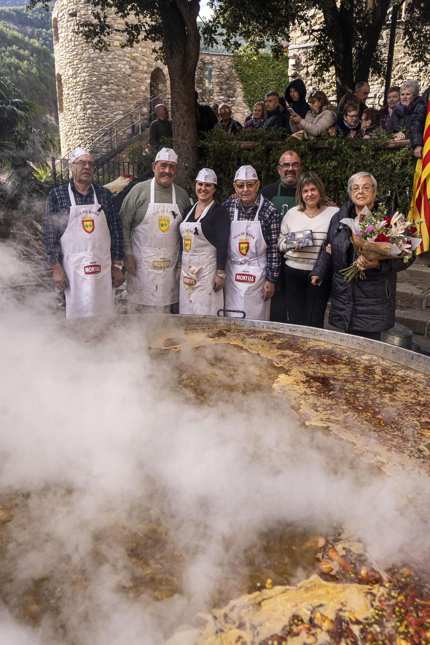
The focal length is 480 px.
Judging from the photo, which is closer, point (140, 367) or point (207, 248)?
point (140, 367)

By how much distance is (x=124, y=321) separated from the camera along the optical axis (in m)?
3.01

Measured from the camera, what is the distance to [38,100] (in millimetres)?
40000

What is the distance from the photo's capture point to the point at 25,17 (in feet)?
189

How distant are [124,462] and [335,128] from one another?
6269 millimetres

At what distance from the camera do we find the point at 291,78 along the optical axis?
16656 millimetres

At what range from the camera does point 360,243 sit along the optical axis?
290cm

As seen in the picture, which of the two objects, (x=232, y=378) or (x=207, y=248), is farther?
(x=207, y=248)

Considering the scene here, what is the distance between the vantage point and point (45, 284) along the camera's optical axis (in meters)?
4.88

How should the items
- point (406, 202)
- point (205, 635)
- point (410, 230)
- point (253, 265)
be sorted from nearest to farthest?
1. point (205, 635)
2. point (410, 230)
3. point (253, 265)
4. point (406, 202)

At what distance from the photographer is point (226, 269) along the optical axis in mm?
4012

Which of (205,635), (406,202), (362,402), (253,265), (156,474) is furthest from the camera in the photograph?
(406,202)

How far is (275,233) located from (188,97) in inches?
178

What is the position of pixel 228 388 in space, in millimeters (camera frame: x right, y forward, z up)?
(66, 2332, -321)

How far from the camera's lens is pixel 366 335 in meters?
3.32

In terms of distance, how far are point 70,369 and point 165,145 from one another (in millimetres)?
7464

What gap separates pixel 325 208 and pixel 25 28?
222 ft

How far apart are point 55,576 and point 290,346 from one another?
6.11 feet

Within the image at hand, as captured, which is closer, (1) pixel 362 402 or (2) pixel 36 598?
(2) pixel 36 598

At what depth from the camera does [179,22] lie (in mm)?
6805

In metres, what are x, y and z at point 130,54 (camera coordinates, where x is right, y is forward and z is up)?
(-3.52, 20.00, 11.12)

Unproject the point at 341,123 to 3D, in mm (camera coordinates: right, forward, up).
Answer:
(1738, 6605, 2730)

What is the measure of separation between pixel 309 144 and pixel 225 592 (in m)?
6.57
